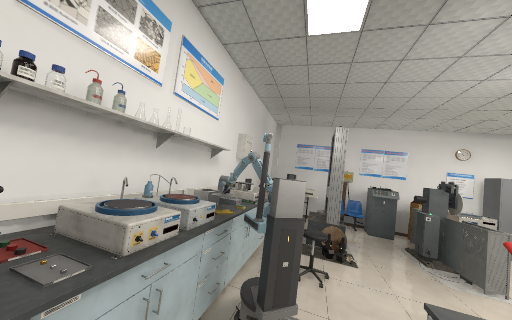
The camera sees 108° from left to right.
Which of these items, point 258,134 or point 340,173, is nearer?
point 340,173

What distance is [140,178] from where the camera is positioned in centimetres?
160.7

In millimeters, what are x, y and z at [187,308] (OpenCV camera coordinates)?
(-467, 1012, 1280)

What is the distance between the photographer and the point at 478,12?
5.632 feet

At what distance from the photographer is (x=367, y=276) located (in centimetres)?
261.6

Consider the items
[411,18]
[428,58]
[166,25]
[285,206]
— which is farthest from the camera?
[428,58]

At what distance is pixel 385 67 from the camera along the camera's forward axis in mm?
2672

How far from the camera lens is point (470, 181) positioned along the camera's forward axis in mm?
4802

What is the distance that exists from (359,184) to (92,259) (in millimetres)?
6070

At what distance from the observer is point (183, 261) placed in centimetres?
118.6

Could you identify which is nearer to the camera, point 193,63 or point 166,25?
point 166,25

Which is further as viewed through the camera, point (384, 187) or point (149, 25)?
point (384, 187)

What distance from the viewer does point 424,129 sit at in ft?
16.71

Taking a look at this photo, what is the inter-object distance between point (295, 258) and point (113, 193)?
4.809ft

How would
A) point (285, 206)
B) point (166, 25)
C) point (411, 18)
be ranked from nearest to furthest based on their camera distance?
point (285, 206) < point (166, 25) < point (411, 18)

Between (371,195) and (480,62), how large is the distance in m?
3.33

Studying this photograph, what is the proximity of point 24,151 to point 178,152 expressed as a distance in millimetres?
1114

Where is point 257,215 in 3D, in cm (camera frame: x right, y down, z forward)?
(1.2, 44.2, 149.5)

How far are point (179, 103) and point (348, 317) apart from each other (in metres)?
2.67

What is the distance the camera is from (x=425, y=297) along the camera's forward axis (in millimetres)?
2276

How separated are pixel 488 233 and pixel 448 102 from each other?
7.444ft

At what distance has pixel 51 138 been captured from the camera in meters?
1.05

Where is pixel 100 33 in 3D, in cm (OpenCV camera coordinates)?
(-100.0, -81.3, 120.7)
